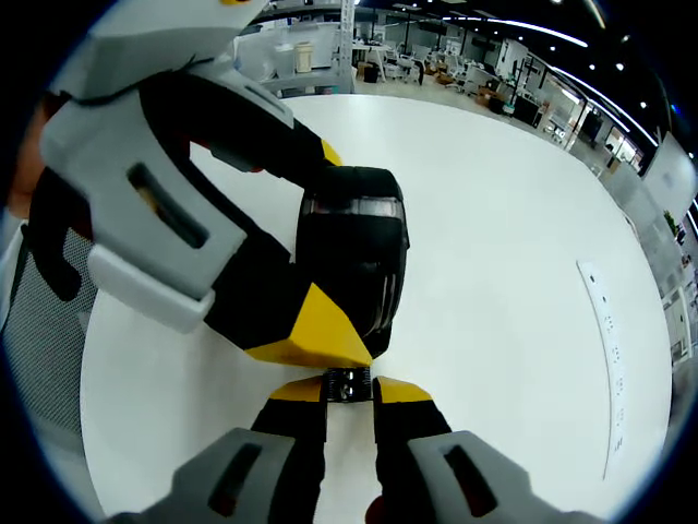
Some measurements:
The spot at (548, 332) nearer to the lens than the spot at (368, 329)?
no
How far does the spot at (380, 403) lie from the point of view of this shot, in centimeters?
7.8
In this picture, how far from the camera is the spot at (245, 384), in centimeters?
12.0
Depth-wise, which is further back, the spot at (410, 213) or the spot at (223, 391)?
spot at (410, 213)
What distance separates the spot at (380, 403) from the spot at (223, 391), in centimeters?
10.4
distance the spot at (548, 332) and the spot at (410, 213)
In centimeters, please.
16.7
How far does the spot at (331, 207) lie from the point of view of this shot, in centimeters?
8.2
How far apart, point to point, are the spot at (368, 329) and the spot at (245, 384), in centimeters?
9.2
